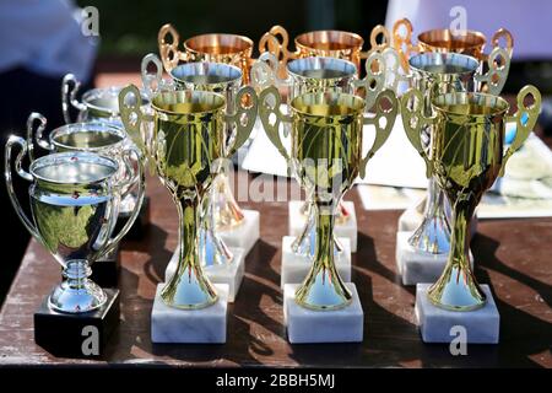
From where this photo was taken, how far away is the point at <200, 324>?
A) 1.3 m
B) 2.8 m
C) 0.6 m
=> A)
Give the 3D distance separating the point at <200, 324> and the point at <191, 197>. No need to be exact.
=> 0.1 m
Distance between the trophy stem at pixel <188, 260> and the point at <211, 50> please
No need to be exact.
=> 0.2 m
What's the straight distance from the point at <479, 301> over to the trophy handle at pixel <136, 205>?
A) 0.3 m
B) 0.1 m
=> A)
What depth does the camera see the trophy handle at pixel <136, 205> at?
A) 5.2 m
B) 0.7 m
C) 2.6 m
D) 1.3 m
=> D)
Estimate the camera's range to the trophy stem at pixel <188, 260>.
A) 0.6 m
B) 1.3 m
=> B)
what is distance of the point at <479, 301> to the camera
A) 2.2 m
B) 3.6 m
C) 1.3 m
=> C)
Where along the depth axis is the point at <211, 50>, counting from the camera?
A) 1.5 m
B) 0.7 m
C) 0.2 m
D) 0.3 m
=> A)
